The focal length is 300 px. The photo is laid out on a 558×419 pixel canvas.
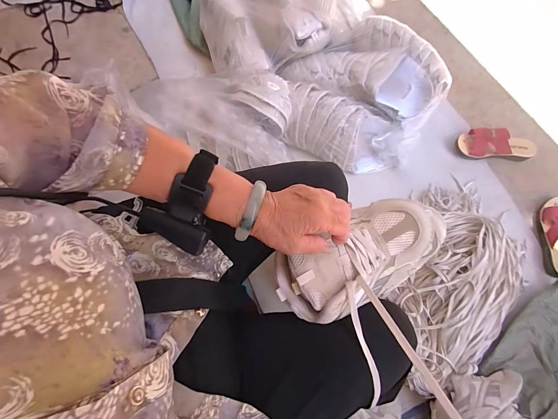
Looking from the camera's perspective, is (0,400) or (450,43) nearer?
(0,400)

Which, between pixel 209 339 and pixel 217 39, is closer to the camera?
pixel 209 339

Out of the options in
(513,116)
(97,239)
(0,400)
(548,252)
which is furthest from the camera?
(513,116)

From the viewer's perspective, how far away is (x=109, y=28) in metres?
1.063

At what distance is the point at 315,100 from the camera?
2.603 ft

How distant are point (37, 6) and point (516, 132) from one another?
1.710 meters

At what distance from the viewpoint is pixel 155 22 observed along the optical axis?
104.6 centimetres

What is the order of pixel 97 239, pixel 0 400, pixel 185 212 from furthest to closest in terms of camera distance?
pixel 185 212 > pixel 97 239 > pixel 0 400

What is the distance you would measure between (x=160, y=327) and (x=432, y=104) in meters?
0.840

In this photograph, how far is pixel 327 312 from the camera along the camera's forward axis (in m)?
0.369

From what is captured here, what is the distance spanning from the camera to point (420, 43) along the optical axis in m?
0.848

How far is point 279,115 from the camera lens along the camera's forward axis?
742 millimetres

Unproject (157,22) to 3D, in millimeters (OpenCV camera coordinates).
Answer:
(-417, -638, 1044)

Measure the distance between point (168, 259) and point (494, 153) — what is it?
3.238 feet

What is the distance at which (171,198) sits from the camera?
0.979 ft

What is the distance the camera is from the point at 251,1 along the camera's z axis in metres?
0.854

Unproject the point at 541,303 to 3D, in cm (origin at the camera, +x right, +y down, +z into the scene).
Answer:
(66.7, 23.9, 77.7)

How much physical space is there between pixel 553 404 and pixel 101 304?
1.002 metres

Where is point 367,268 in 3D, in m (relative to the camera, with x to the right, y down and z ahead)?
(0.110, 0.074, 0.379)

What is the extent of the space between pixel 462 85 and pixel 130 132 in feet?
3.760

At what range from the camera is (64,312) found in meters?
0.172

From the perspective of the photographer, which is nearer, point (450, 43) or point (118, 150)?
point (118, 150)

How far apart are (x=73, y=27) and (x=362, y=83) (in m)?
1.031
